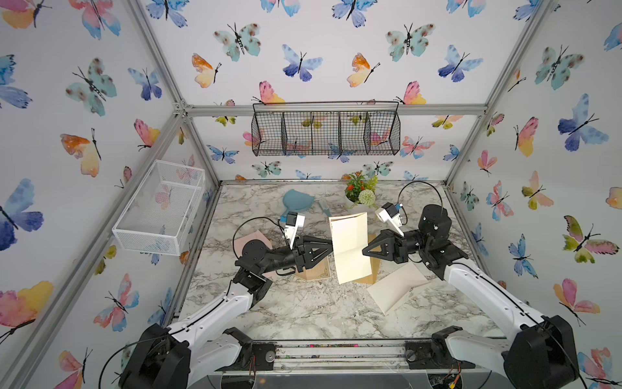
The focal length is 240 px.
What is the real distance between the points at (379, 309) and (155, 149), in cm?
91.5
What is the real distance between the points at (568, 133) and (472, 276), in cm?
50.3
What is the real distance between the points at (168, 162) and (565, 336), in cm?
100.7
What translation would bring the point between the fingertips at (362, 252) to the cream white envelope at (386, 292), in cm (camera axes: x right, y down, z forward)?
12.7, 19.2, 24.1
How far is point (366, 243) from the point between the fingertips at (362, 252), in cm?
2.7
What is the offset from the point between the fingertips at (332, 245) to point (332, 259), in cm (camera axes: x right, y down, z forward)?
0.0, 3.1, -2.7
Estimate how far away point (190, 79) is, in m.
0.883
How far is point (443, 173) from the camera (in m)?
1.219
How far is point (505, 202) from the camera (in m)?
0.894
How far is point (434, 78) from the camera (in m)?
0.891
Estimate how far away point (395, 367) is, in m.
0.739
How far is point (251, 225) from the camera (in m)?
1.079
